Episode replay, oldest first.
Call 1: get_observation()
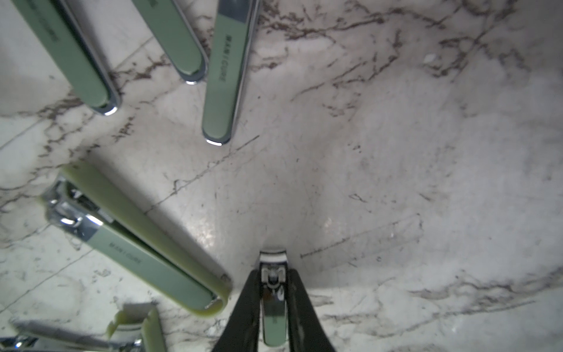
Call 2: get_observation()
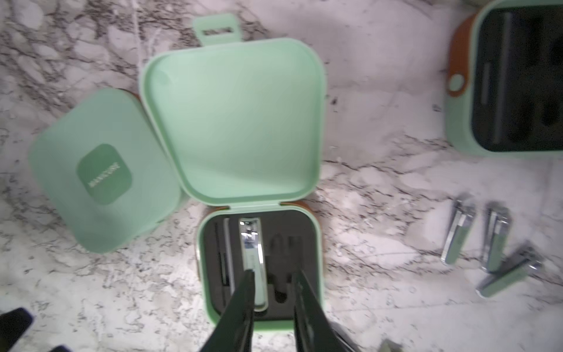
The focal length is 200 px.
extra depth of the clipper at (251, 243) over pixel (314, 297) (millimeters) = 95
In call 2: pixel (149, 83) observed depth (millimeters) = 110
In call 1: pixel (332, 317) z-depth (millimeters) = 104
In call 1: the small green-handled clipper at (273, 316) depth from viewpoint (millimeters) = 90
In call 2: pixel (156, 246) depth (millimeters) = 193
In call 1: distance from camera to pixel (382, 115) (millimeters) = 80
